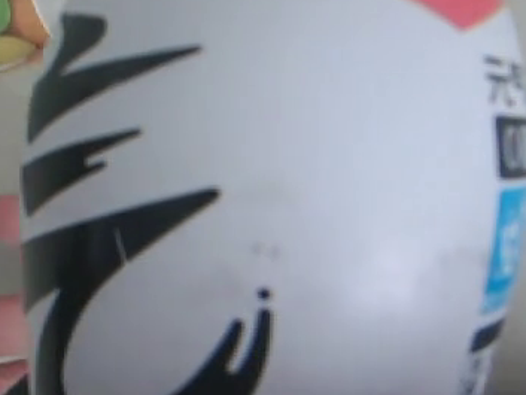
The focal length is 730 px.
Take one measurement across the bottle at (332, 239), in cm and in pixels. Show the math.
Real span ≈ 5.0 cm
Endpoints: (24, 239), (522, 239)
Span in the image = 522 - 24 = 498 px
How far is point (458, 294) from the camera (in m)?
0.07
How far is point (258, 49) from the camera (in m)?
0.07
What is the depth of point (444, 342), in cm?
6.8
